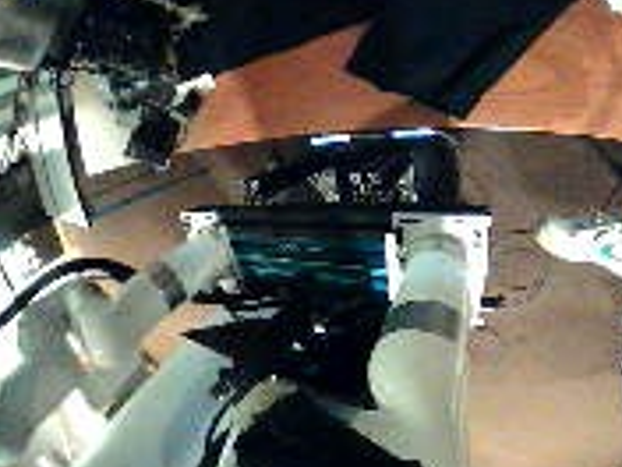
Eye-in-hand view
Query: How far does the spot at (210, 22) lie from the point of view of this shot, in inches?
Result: Maybe 11.8 in.
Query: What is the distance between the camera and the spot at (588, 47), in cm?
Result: Approximately 11.7 cm.
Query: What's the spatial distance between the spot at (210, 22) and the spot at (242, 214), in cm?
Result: Estimated: 31.6 cm.
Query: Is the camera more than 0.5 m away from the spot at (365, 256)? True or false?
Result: false
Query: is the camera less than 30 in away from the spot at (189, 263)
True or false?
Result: true
